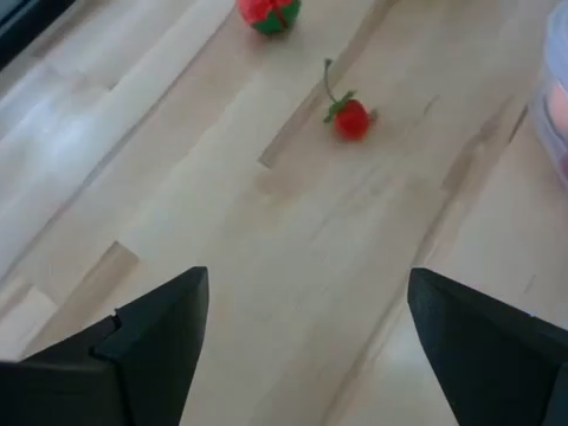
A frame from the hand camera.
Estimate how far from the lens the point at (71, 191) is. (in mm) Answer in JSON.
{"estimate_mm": 262}
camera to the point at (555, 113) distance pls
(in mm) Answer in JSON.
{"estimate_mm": 234}
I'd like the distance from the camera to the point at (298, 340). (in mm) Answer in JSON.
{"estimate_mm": 217}
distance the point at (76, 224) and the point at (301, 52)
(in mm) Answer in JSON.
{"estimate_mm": 203}
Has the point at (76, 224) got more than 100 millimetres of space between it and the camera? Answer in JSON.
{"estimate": true}
